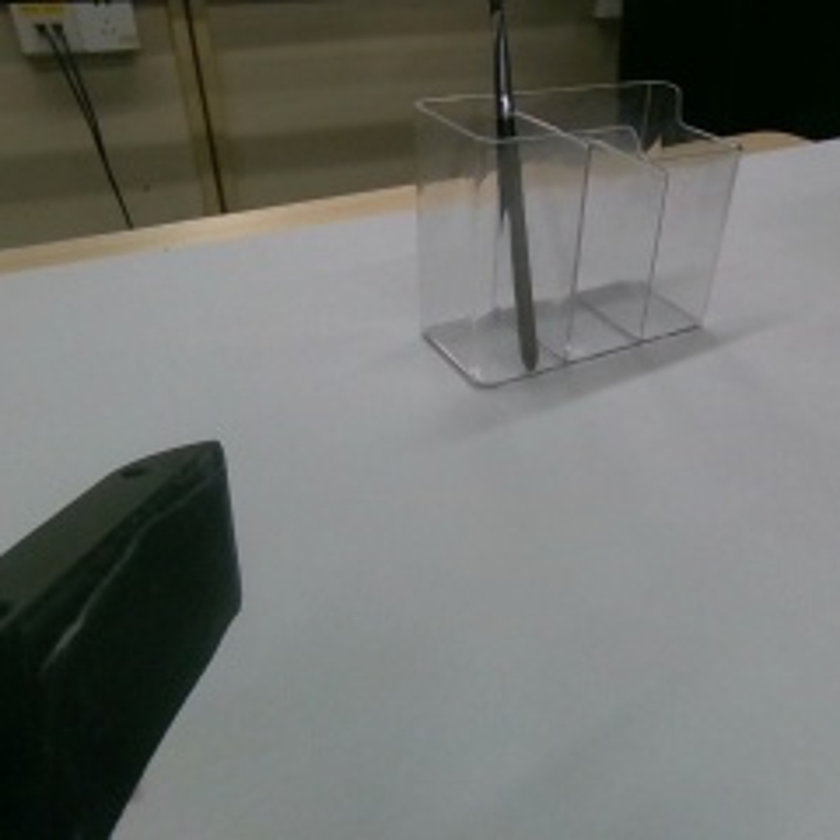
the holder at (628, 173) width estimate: 5.2 inches
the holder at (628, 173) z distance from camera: 11.4 inches
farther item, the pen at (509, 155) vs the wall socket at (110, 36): the wall socket
